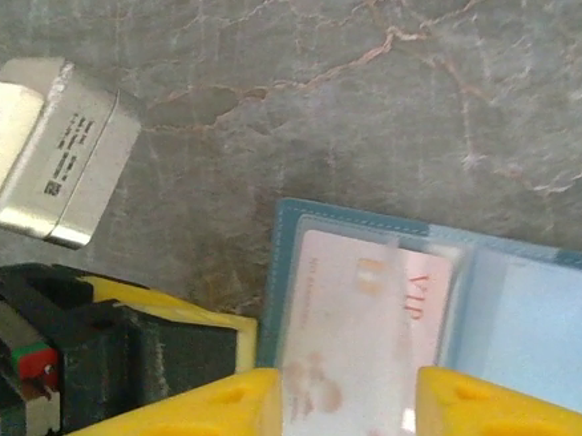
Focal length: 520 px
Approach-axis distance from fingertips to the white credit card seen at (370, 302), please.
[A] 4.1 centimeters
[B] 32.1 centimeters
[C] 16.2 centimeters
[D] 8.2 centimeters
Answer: [D]
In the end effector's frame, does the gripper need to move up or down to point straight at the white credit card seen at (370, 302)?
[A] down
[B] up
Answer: [A]
